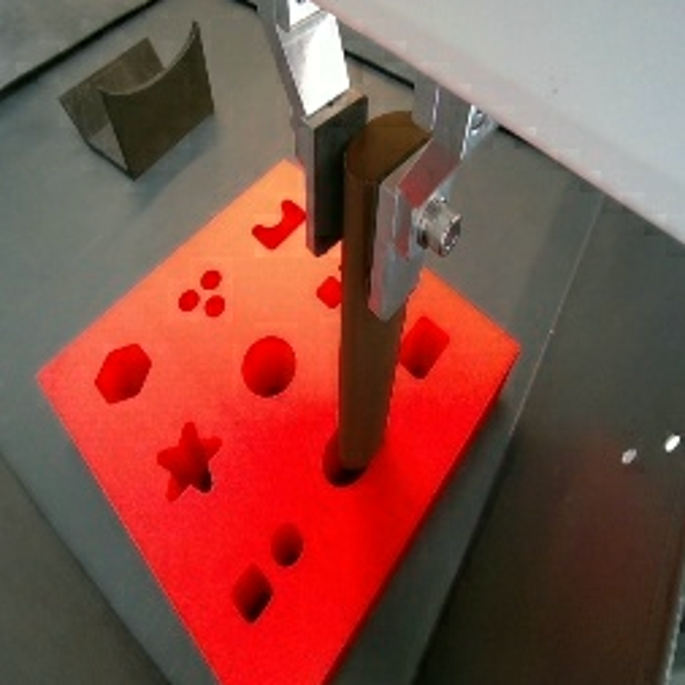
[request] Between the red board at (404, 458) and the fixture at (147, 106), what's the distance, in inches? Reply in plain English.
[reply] I'd say 14.5 inches.
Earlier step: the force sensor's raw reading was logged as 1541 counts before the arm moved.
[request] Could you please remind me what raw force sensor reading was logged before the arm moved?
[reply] The logged raw force sensor reading was 1541 counts.
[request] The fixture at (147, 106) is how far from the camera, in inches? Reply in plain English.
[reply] 16.6 inches or so.
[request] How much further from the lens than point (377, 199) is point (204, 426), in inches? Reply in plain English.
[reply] That's about 5.3 inches.
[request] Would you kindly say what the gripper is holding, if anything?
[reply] The gripper is holding a long brown cylindrical peg.
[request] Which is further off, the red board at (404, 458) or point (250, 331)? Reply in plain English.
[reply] Farther: point (250, 331)
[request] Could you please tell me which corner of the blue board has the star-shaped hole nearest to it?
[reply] The board is red, not blue.
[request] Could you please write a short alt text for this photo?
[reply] A robot gripper works above a board with variously shaped holes on a grey surface.
